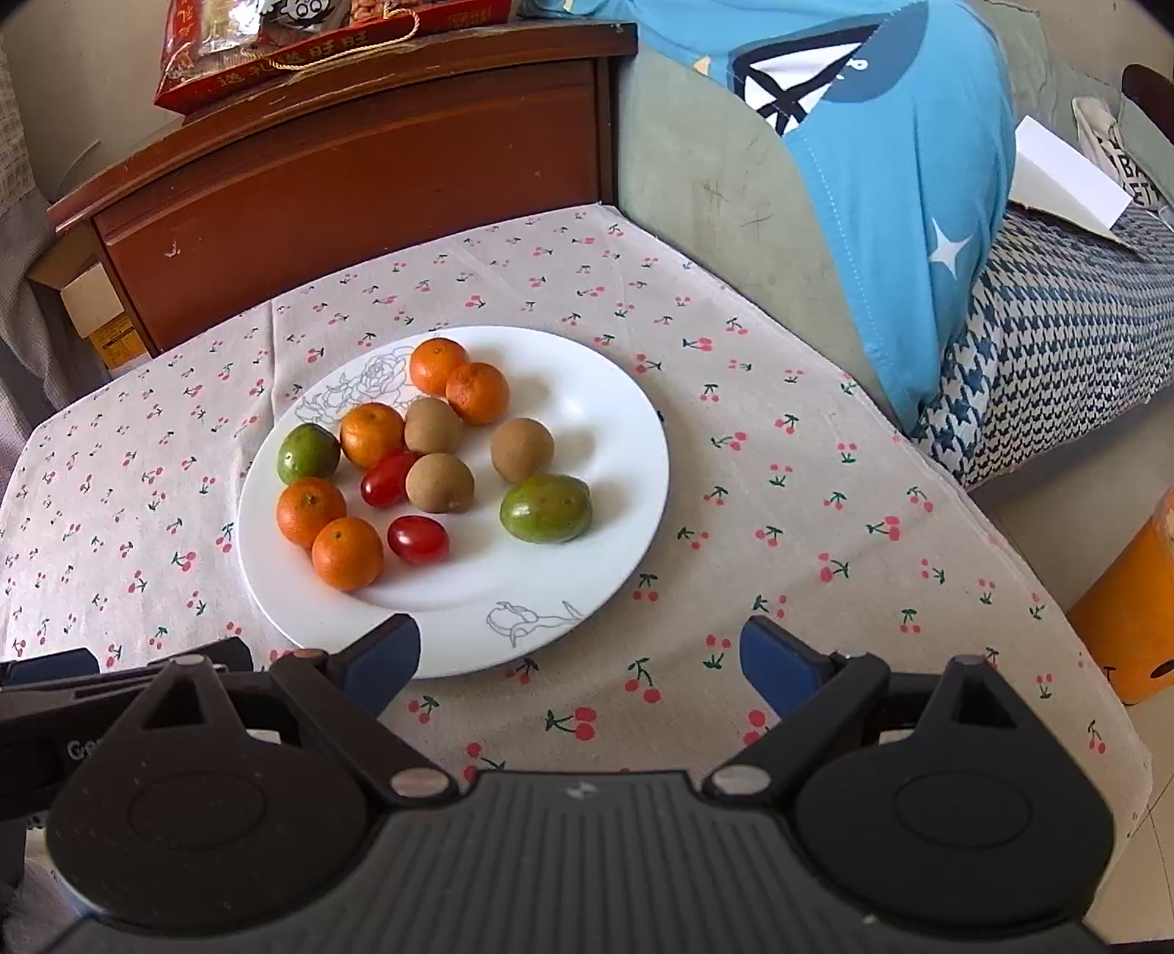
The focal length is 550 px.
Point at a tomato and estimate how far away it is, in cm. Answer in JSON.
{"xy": [417, 541], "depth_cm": 20.8}
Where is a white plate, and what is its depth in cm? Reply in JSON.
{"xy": [503, 597], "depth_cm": 20.2}
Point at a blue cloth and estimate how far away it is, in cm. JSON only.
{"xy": [902, 153], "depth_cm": 17.0}
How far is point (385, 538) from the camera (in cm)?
22.7
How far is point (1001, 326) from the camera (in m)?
0.270
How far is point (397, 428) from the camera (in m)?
0.241
